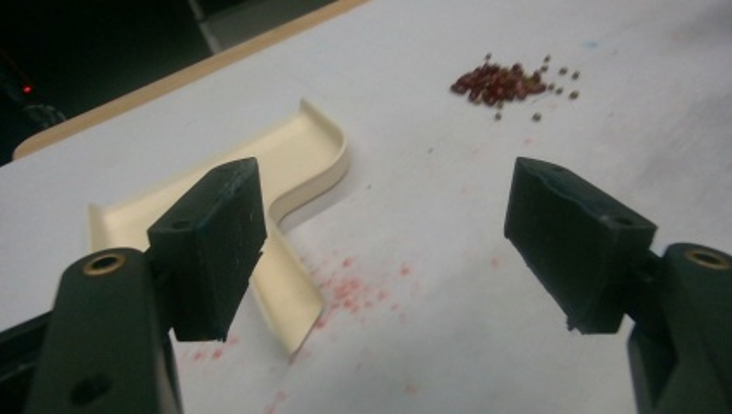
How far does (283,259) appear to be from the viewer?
21.4 centimetres

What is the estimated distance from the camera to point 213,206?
0.259 ft

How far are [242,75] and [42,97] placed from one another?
1.579 m

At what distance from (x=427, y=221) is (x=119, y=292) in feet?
0.560

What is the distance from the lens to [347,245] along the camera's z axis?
8.37 inches

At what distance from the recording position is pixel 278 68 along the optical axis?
38.5 cm

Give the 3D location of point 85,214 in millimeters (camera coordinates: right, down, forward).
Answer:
(-205, 6, 273)

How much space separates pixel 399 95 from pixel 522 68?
103 millimetres

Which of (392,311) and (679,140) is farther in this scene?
(679,140)

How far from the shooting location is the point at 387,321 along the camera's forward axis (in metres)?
0.177

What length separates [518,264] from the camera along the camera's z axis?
18.6 centimetres

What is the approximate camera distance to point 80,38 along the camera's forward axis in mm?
1399

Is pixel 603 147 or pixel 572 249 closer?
pixel 572 249

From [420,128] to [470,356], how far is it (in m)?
0.167

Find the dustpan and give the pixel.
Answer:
[297, 169]

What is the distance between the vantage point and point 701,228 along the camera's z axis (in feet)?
0.596

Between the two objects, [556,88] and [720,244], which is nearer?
[720,244]

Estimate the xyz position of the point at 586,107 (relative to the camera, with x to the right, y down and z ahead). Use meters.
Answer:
(0.155, -0.069, 0.259)
